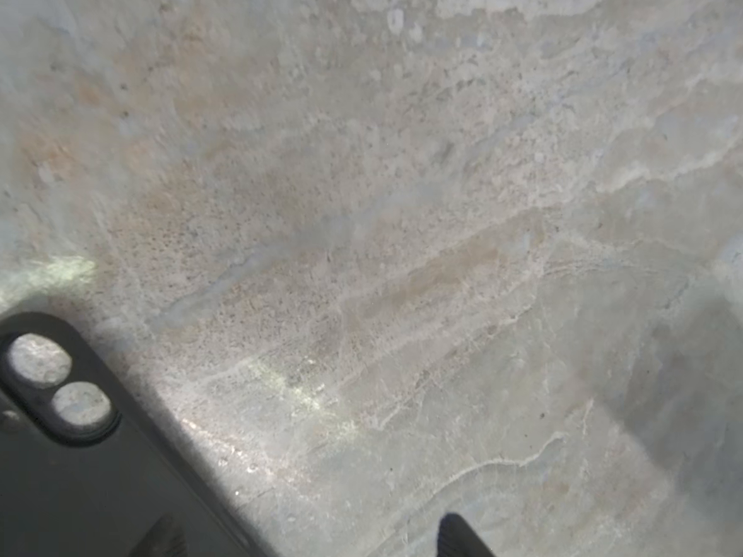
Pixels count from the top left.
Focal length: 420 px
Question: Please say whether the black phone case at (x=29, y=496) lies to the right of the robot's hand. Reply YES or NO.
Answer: NO

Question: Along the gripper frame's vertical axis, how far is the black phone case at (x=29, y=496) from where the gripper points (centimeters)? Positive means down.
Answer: 2.2

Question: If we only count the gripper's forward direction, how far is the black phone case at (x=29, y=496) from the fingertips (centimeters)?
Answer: 3.0

